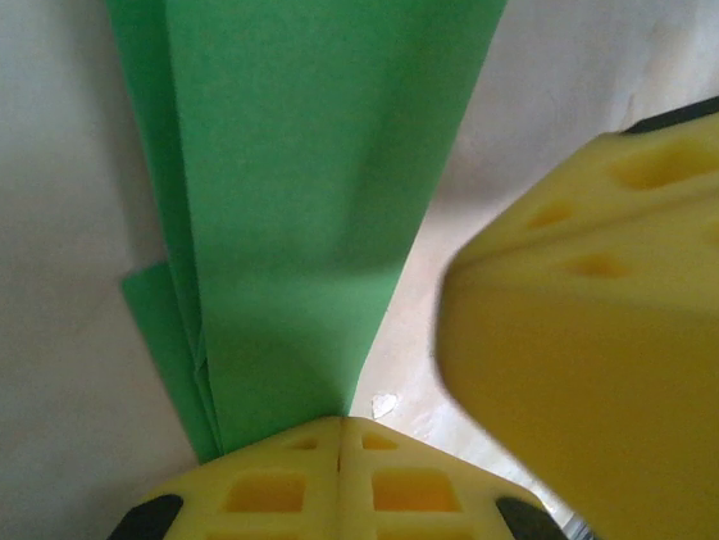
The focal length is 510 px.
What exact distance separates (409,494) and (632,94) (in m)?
0.12

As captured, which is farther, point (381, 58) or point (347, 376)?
point (347, 376)

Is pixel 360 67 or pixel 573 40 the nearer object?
pixel 360 67

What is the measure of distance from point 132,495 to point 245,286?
0.111 ft

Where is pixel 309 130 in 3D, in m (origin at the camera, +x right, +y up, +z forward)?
(-0.006, 0.017, 0.062)

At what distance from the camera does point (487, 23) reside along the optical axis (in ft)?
0.26

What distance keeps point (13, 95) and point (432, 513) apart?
0.06 metres

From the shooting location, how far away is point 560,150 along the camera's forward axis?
0.386ft

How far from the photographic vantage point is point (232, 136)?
0.06 meters

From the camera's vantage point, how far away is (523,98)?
0.10 meters

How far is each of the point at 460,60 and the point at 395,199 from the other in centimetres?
2.4

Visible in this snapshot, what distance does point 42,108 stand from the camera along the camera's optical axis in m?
0.05

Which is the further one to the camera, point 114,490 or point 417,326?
point 417,326

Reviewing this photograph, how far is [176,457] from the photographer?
7.2 cm

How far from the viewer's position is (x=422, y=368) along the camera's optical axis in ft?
0.35

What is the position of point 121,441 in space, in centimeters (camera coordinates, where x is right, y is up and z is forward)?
(-3.1, -2.3, 6.5)

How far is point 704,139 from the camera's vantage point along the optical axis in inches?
2.32
